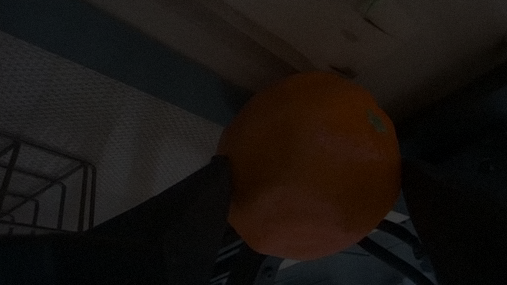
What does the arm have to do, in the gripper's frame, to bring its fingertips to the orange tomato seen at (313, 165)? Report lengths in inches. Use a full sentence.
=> Expressed in the hand's own frame, the displacement to the orange tomato seen at (313, 165) is 0.2 in left, 0.4 in up and 0.6 in back.
